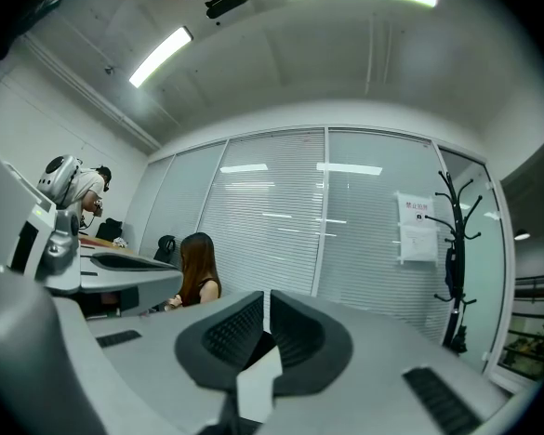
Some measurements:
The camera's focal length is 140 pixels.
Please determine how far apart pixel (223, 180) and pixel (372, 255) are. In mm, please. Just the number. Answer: 1342
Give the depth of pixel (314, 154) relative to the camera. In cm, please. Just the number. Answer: 107.5
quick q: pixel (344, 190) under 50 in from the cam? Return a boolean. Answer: True
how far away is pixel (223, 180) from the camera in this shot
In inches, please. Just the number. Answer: 50.6
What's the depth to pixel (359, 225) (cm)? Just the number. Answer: 82.6
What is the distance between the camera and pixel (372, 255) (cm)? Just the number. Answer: 74.8
